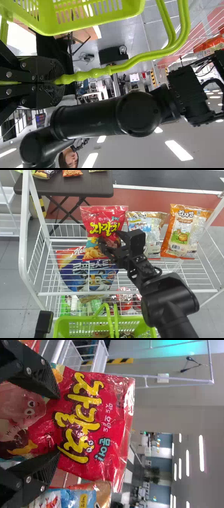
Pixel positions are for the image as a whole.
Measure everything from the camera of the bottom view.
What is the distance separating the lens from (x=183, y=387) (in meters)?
1.46

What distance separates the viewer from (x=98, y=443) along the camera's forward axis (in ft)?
0.58

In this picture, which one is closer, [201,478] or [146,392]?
[146,392]

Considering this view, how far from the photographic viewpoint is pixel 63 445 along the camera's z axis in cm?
17.0

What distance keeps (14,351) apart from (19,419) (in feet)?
0.28

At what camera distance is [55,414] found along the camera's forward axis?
17.1 centimetres

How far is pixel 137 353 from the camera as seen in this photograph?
183.4 centimetres

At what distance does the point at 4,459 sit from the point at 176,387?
1.59 meters

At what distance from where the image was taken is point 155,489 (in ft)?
25.55

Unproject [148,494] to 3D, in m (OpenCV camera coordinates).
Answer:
(1.972, 3.789, 7.797)

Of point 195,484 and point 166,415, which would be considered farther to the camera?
point 195,484

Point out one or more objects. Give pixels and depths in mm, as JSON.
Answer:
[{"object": "red bag", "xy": [92, 421], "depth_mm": 180}]

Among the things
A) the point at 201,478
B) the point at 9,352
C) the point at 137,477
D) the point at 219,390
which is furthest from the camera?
the point at 137,477

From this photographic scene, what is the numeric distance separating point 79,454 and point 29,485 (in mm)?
67

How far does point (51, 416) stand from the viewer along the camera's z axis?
17.0 centimetres

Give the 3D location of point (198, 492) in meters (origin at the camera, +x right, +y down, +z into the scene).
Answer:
(2.791, 2.228, 4.685)

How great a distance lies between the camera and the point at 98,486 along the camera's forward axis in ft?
0.56

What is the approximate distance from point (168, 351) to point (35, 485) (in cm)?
194.7
